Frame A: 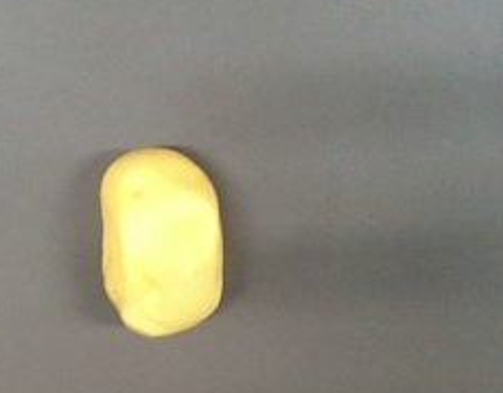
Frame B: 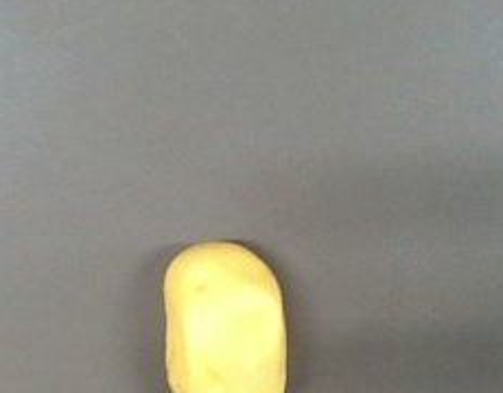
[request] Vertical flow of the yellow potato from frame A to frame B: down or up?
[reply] Down.
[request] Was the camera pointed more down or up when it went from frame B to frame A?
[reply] Down.
